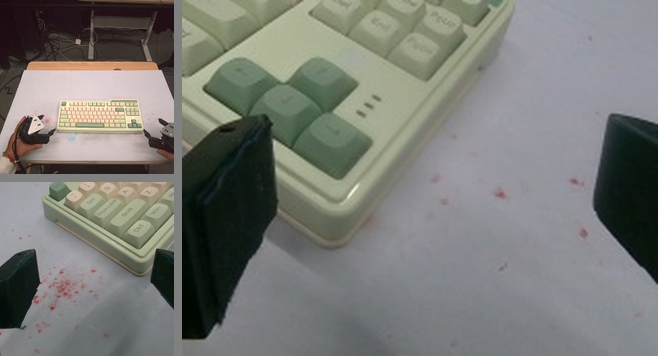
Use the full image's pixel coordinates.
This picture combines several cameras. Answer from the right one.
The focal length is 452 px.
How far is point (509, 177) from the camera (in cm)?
19.1
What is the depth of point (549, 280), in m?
0.16
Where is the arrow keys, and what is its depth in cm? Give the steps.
Location: (288, 102)
Endpoints: (264, 93), (303, 127)
Apparent size = sqrt((303 - 264)^2 + (127 - 93)^2) = 52 px
True size: about 1.7 cm
Distance from the camera = focal length * true size / apparent size = 452 * 1.7 / 52 = 14.8 cm
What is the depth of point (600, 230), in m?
0.18
